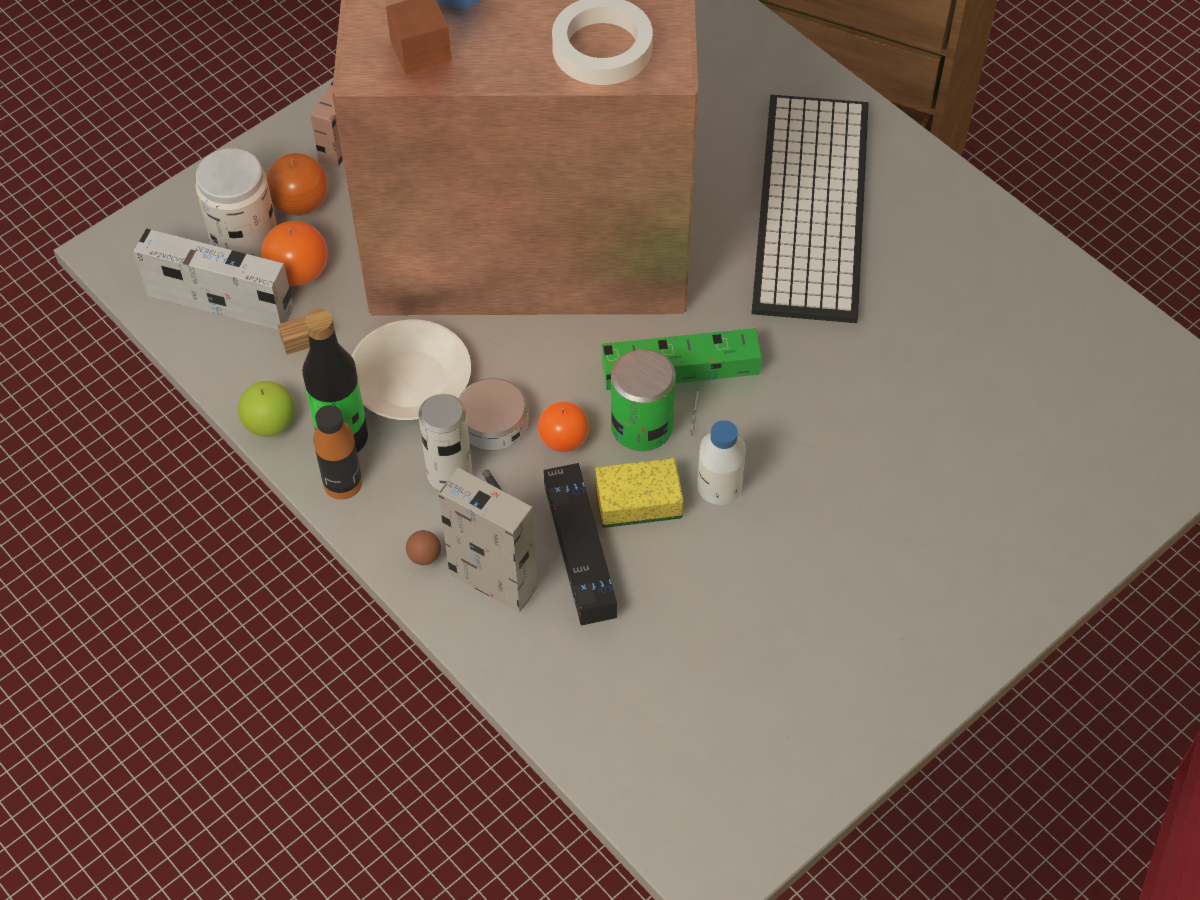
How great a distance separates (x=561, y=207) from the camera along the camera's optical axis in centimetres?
227.1

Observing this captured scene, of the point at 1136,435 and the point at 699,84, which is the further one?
the point at 699,84

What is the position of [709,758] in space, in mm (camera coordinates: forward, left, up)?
(2120, -117, -330)

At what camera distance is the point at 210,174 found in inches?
94.42

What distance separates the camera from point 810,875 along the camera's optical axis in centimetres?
297.6

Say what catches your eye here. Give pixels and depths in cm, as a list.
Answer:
- block [418,34]: 209.3 cm
- bottle [721,464]: 222.4 cm

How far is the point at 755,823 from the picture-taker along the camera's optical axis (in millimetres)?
2080

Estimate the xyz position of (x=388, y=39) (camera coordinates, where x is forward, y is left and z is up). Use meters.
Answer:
(2.162, 0.231, 0.448)

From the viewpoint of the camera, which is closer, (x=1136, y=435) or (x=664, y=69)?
(x=664, y=69)

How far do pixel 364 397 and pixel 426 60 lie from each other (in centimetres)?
43.1

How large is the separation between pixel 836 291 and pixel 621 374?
343 millimetres

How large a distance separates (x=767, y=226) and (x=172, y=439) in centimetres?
133.9

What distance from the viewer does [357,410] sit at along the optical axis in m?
2.27

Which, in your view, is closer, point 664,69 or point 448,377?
point 664,69

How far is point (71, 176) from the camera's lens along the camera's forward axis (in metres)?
3.73

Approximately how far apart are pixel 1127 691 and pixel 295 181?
156.2cm

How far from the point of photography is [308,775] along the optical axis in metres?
3.07

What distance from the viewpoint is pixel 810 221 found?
2.50 meters
